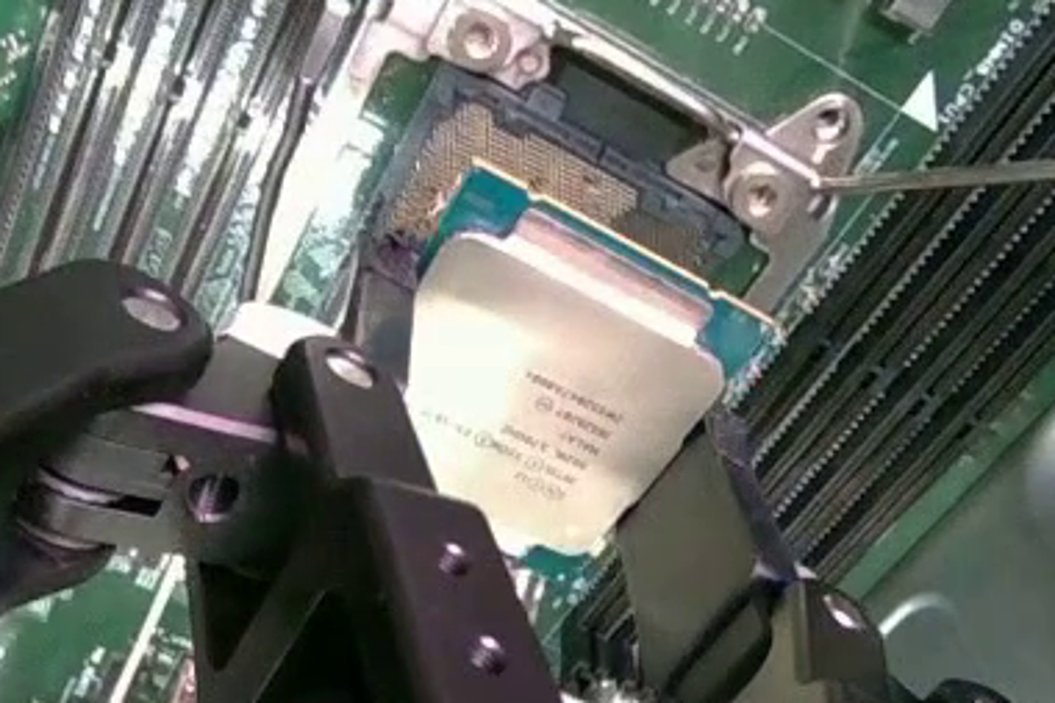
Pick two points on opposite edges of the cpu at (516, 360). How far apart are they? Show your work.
Real span ≈ 4.2 cm
Edges: (414, 299), (673, 455)
Span in pixels = sqrt((673 - 414)^2 + (455 - 299)^2) = 302 px
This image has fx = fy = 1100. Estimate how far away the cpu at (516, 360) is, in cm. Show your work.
Depth = focal length * real span / span in pixels = 1100 * 4.2 / 302 = 15.3 cm
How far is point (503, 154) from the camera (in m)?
0.16
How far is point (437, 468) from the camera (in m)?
0.15
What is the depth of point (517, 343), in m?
0.14
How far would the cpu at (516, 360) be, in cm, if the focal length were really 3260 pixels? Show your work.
Depth = focal length * real span / span in pixels = 3260 * 4.2 / 302 = 45.3 cm
